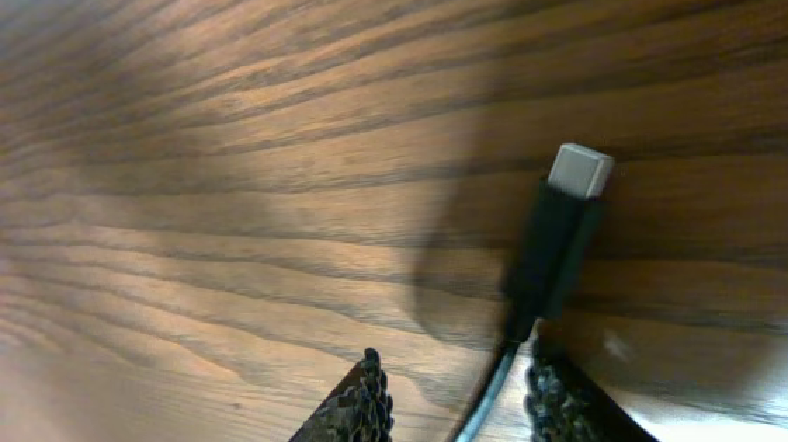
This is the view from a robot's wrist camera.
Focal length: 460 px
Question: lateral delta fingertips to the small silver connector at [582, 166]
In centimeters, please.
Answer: From here, 2.2 centimeters right.

